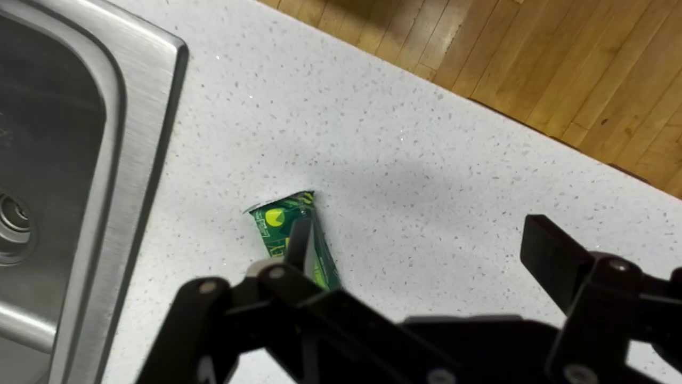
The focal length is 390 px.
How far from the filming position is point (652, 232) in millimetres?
285

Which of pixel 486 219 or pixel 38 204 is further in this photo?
pixel 38 204

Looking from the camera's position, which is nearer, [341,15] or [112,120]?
[112,120]

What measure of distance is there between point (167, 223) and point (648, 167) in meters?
1.276

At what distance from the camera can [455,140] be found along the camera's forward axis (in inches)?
10.74

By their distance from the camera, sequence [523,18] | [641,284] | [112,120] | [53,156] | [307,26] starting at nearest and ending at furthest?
[641,284] → [307,26] → [112,120] → [53,156] → [523,18]

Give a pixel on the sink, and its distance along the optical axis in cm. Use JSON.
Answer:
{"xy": [146, 75], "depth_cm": 27.3}

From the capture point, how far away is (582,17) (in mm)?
990

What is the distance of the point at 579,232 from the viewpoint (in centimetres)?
28.8

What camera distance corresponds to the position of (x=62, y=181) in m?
0.444

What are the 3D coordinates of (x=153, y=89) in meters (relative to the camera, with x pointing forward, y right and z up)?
(0.277, -0.135, 0.073)

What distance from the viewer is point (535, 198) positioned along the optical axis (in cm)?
28.1

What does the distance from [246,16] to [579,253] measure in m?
0.238

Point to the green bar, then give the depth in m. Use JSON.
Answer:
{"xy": [279, 219], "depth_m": 0.285}

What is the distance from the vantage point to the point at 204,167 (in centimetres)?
29.6

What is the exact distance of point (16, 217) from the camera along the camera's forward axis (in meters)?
0.471

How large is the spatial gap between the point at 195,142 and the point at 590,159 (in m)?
0.282

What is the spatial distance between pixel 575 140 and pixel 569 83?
15.8 cm

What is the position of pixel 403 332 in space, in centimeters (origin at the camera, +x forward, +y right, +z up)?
(8.4, 1.3, -3.0)
